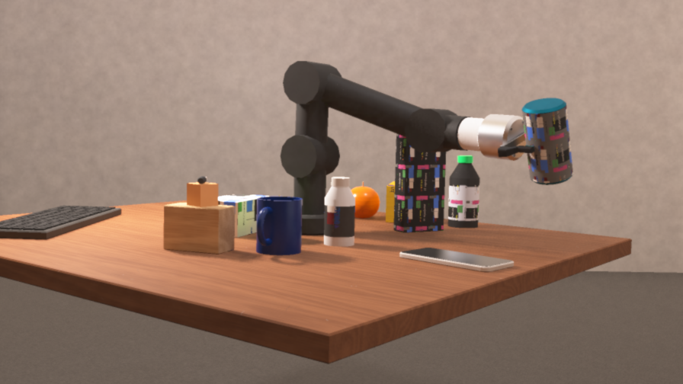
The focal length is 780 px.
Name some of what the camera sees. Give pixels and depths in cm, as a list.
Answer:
- phone (457, 259): 112.9 cm
- block (202, 194): 118.3 cm
- can (548, 141): 117.3 cm
- keyboard (54, 222): 136.8 cm

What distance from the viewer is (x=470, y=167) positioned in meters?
1.54

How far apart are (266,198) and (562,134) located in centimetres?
46.3

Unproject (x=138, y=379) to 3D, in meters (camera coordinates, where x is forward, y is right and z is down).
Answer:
(2.451, -0.638, 0.588)

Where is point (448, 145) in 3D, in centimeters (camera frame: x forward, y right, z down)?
(132.2, 18.2, -7.9)

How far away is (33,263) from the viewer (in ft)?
3.51

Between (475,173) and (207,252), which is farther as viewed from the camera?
(475,173)

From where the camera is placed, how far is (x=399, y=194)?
146.2 cm

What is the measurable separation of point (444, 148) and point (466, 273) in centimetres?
35.1

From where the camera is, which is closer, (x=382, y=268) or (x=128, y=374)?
(x=382, y=268)

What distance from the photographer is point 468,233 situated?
4.802 ft

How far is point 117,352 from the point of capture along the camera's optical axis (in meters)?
2.73

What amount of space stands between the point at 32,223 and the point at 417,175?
0.69 m

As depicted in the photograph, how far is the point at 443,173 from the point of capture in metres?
1.48

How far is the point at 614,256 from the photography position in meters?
1.38

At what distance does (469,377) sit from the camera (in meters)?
2.54

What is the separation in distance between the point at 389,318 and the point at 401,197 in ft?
2.12

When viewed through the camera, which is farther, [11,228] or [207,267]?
[11,228]
